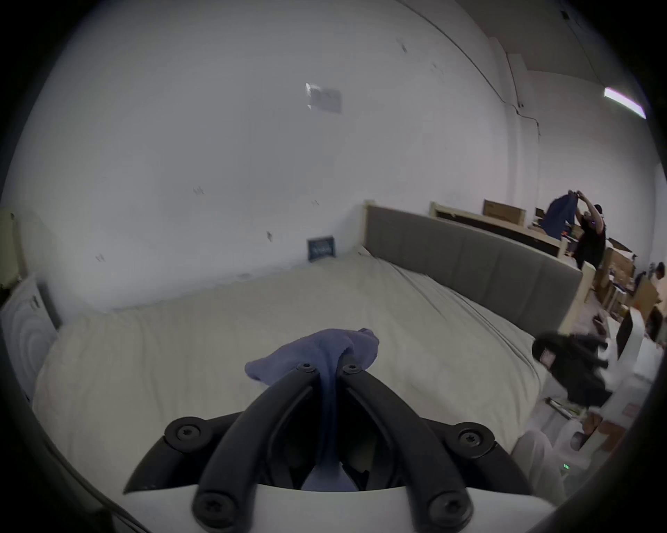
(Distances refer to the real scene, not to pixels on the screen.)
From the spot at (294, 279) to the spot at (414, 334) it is 23.4 inches.
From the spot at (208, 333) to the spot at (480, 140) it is 129.6 inches.
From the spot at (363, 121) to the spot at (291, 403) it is 54.7 inches.
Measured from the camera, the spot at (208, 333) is 21.7 inches away.
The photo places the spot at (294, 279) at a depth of 36.6 inches.
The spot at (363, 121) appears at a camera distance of 40.4 inches.
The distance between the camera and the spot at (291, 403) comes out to 2.4 inches.
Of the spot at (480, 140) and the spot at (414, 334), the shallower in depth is the spot at (414, 334).
